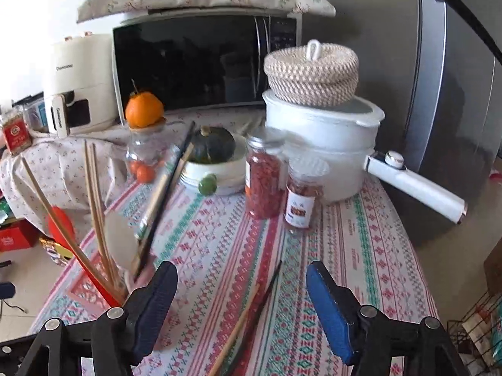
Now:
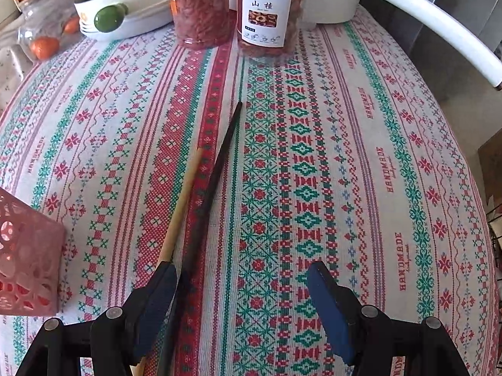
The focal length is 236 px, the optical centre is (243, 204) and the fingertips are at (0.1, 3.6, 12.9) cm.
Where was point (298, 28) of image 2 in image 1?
[320, 209]
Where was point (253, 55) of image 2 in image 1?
[290, 229]
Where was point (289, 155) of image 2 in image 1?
[303, 291]
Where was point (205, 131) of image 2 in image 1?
[260, 275]
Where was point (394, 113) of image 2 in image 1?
[372, 263]
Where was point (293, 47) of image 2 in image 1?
[315, 223]
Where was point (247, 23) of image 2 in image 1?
[289, 212]
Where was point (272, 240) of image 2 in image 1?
[289, 330]
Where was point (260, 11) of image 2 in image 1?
[296, 207]
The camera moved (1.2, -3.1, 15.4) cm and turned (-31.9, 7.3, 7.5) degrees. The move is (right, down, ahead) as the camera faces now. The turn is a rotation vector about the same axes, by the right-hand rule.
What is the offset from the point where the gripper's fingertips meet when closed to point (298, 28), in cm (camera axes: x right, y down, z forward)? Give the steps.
Match in image 1: (320, 209)
Lens distortion: too large to triangulate
Depth by eye ≈ 16.6 cm
Right of the camera ≈ 5.1 cm
Down from the camera ≈ -16.1 cm
From the fingertips = (right, down, depth) - fingertips = (5.1, -16.1, 16.6) - (0.1, 3.6, 12.9) = (5.0, -19.7, 3.7) cm
Between the fingers? no
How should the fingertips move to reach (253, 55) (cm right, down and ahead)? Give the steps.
Match in image 1: (290, 229)
Lens distortion: too large to triangulate
Depth by eye ≈ 18.8 cm
Right of the camera ≈ 1.0 cm
Down from the camera ≈ -14.0 cm
From the fingertips = (right, down, depth) - fingertips = (1.0, -14.0, 18.8) - (0.1, 3.6, 12.9) = (0.9, -17.6, 5.9) cm
Between the fingers? no
